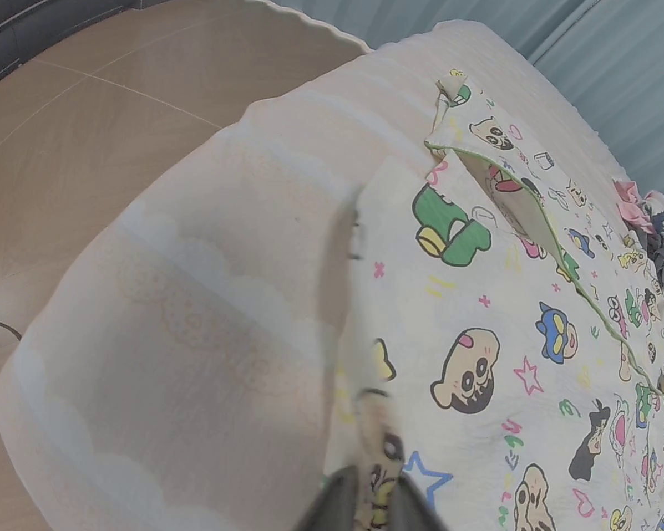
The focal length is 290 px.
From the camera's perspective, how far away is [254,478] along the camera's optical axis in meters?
0.076

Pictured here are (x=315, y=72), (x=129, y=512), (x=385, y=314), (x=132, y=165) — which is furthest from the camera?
(x=315, y=72)

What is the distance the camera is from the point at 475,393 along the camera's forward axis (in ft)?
0.364

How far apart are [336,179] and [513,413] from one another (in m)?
0.151

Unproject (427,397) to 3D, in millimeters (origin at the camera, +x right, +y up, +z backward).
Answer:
(38, -52, -103)

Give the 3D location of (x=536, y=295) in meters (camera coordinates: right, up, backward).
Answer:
(0.134, -0.015, -0.161)

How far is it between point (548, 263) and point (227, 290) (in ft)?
0.705

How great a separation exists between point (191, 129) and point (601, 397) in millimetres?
920

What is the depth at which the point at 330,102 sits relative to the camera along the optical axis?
20.3 cm

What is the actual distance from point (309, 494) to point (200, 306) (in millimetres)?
76

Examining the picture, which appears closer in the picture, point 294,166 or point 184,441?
point 184,441

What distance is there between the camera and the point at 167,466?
0.071 meters

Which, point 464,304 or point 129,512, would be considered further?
point 464,304

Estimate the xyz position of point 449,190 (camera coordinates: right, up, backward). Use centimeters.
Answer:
(7.5, 5.1, -18.0)

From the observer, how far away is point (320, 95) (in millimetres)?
208

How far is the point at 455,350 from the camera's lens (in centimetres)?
11.8

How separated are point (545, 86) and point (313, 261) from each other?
1067 mm

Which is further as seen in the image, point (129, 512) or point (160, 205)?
point (160, 205)

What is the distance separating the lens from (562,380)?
0.139 metres

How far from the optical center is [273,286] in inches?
4.45

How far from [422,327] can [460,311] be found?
0.084 ft

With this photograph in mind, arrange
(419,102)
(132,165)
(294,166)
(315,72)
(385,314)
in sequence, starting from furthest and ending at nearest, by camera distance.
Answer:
(315,72) → (132,165) → (419,102) → (294,166) → (385,314)

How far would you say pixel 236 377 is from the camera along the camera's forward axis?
0.091 m
